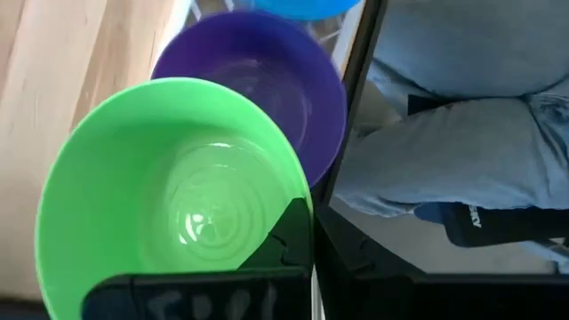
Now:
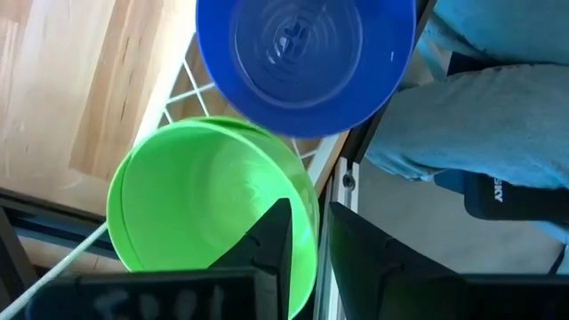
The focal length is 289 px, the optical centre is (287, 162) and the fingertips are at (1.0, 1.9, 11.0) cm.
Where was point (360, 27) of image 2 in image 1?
[302, 95]
